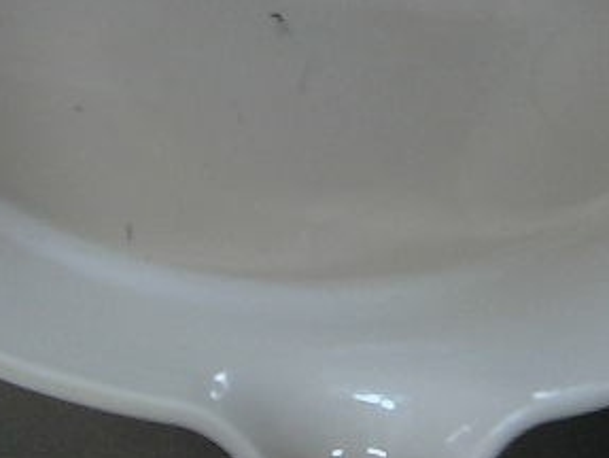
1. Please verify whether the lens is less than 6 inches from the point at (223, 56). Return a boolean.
False
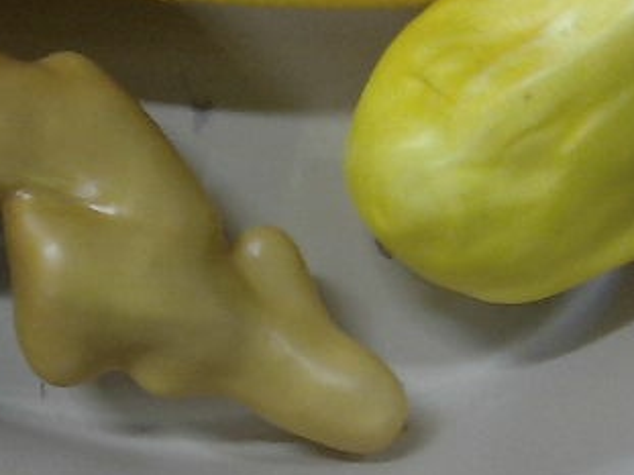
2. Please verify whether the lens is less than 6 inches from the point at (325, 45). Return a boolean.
False
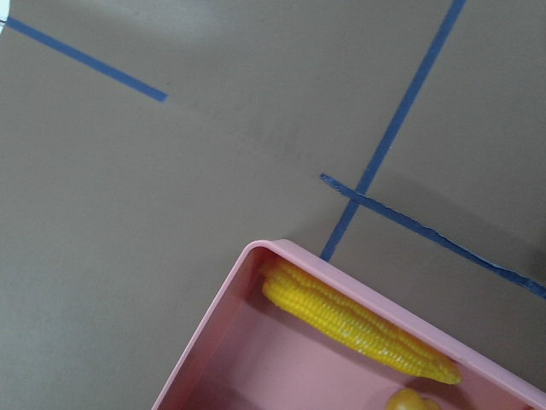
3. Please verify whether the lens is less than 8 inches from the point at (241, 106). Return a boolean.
False
